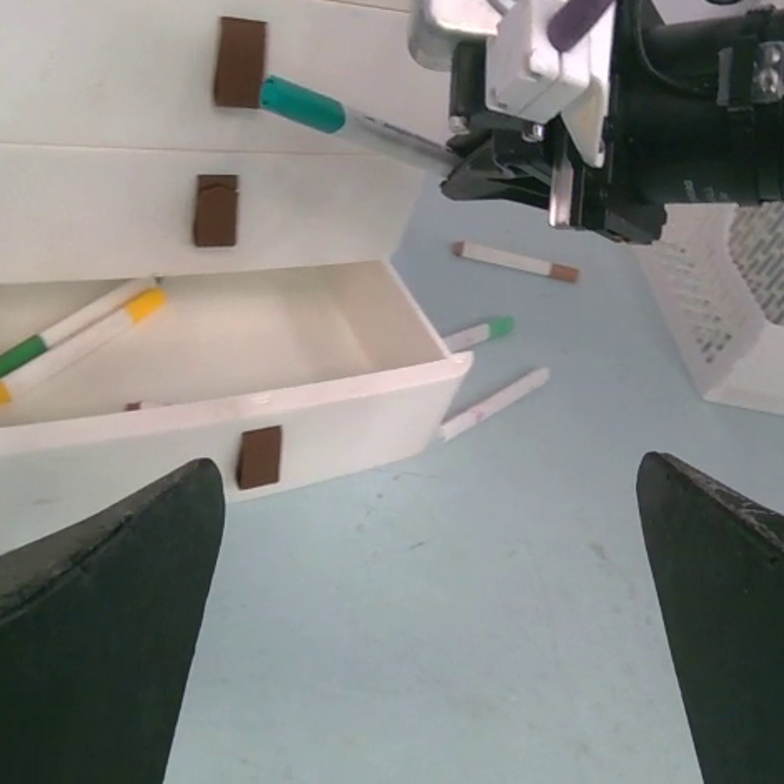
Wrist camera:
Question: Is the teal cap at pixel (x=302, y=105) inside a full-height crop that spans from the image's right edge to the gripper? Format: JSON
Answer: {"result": "no"}

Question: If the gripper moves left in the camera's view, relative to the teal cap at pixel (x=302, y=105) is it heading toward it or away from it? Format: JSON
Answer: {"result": "toward it"}

